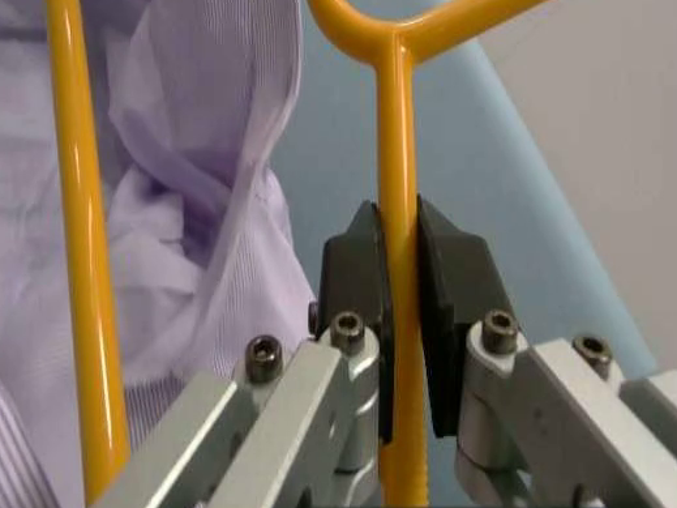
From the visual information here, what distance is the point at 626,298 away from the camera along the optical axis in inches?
23.44

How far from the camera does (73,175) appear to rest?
123 mm

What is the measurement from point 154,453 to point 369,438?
0.042m

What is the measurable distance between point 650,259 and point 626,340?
0.141 m

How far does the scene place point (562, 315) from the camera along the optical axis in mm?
517

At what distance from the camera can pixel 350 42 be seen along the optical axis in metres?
0.131

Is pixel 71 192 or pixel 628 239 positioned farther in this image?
pixel 628 239

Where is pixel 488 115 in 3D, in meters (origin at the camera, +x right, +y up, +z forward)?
(0.210, 0.145, 0.577)

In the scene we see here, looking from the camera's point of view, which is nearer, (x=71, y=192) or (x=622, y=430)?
(x=622, y=430)

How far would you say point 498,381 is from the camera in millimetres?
81

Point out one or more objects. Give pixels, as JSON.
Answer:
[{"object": "shirt", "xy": [192, 156]}]

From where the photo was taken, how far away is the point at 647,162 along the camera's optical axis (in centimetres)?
59.1

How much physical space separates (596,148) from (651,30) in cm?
14.9

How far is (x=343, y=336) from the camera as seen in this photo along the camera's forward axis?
3.34 inches

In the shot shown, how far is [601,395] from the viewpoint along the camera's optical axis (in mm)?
65

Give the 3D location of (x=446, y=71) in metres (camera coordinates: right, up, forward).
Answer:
(0.157, 0.200, 0.601)

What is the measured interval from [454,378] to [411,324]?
0.083ft
